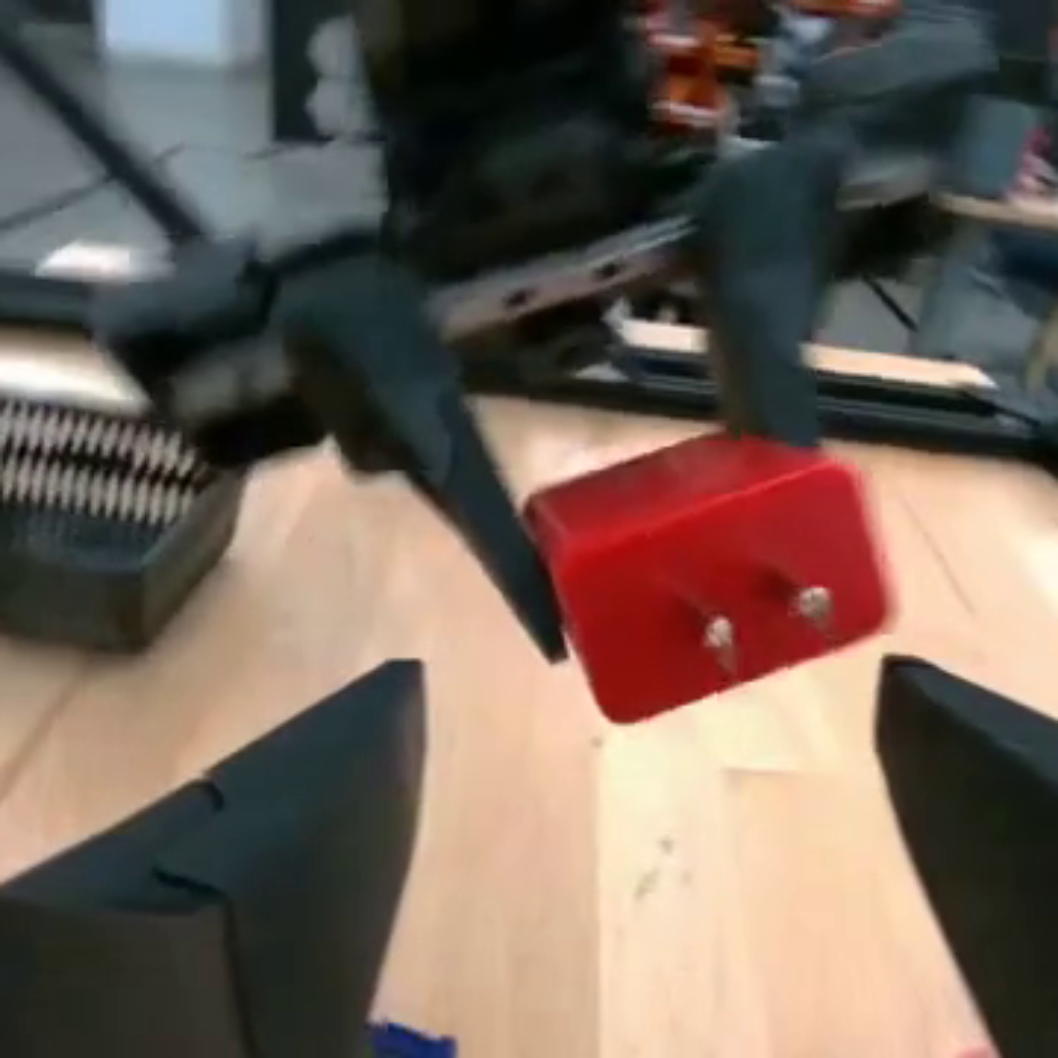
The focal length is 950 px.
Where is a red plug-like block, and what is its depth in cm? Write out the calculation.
Location: (706, 542)
Edges: (566, 614), (865, 507)
Size in pixels = sqrt((865 - 566)^2 + (614 - 507)^2) = 318 px
Real size ≈ 4.5 cm
Depth = focal length * real size / size in pixels = 950 * 4.5 / 318 = 13.4 cm
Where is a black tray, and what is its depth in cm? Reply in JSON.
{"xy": [1, 512], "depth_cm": 41.7}
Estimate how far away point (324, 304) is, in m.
0.179
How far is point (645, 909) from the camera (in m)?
0.288
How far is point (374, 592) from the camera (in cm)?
40.9
